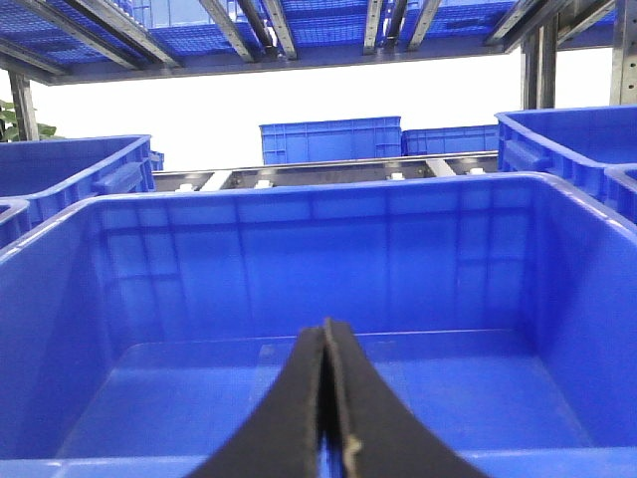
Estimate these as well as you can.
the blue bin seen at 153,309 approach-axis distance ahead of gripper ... 335 mm
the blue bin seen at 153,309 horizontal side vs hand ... left
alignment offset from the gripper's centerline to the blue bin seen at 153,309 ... 168 mm to the left, 179 mm down
